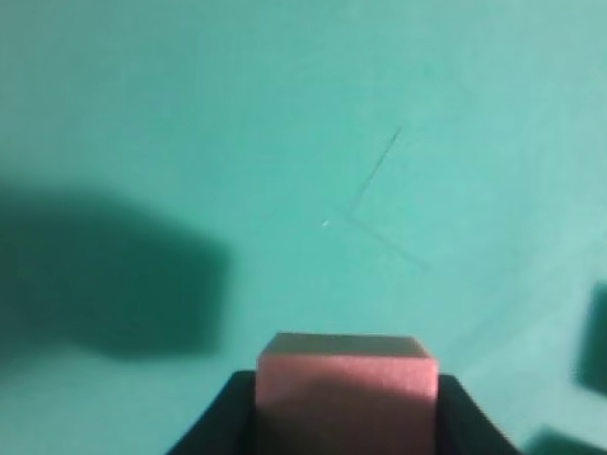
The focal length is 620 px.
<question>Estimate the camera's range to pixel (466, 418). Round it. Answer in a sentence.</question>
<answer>I'd estimate 10 centimetres.</answer>
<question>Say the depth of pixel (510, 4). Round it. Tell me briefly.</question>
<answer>Approximately 17 centimetres.</answer>
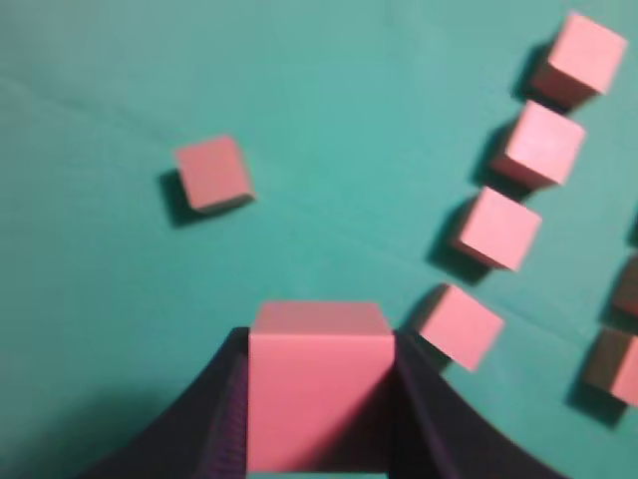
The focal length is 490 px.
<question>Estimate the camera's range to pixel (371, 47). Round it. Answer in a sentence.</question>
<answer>I'd estimate 28 centimetres.</answer>
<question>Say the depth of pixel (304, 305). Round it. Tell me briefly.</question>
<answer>Approximately 13 centimetres.</answer>
